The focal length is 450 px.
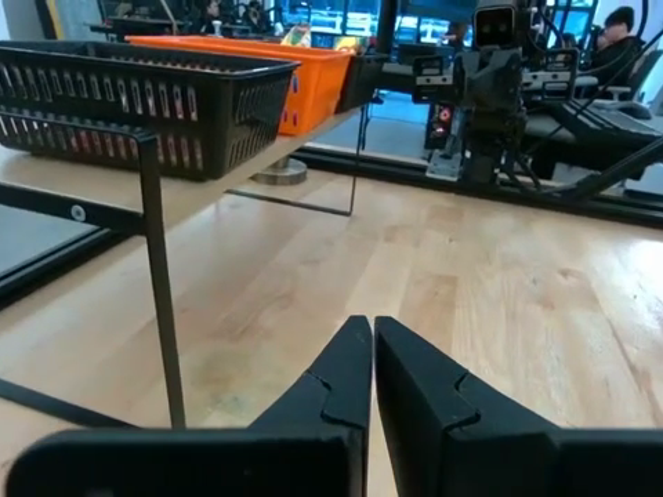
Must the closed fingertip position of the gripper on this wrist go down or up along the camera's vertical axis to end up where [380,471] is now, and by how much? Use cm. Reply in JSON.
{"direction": "down", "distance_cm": 10.8}

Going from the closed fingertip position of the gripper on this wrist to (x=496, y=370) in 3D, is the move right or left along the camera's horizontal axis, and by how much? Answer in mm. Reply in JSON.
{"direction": "right", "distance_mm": 119}

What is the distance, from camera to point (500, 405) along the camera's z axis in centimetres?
6.4

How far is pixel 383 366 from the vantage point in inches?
3.54

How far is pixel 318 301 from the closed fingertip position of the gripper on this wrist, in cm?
30.3

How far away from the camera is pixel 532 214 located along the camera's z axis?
2.212 ft

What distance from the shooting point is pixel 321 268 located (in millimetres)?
467

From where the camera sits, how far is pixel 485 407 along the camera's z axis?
63 millimetres

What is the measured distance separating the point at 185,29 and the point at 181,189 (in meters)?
4.266

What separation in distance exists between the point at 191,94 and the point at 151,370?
0.664 ft

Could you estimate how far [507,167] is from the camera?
0.719 metres

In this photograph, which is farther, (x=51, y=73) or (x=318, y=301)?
(x=318, y=301)

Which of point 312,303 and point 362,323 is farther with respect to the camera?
point 312,303

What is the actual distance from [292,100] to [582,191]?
1.833 ft

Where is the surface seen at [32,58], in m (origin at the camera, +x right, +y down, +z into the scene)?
(-0.141, -0.089, 0.208)

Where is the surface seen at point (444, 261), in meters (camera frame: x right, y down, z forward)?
(0.127, 0.015, 0.506)

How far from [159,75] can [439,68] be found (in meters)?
0.425

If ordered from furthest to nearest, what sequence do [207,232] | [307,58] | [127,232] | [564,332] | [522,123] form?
1. [522,123]
2. [207,232]
3. [564,332]
4. [307,58]
5. [127,232]

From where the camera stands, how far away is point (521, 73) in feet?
1.596

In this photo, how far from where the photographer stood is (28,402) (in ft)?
0.903

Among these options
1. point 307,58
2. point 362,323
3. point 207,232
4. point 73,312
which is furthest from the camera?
point 207,232

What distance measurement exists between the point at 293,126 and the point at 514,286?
0.291 meters

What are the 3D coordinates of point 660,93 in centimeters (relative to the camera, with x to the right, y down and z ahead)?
(203.9, -96.3, 277.1)

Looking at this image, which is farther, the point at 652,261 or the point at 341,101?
the point at 652,261

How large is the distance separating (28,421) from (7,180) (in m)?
0.150

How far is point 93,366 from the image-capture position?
1.015 feet

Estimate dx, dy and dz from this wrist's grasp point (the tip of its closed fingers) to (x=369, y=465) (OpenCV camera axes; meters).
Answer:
(0.013, 0.106, 0.148)
